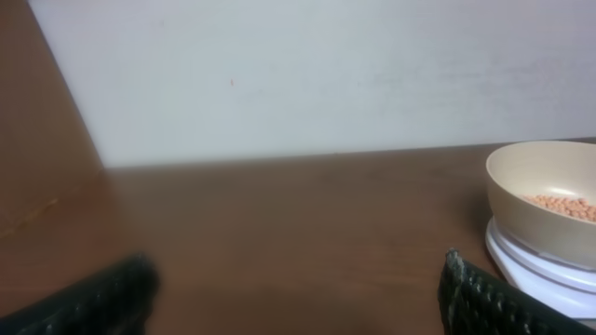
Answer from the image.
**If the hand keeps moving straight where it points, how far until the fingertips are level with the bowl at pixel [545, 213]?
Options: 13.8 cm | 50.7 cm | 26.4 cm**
13.8 cm

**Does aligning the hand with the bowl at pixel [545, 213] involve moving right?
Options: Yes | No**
Yes

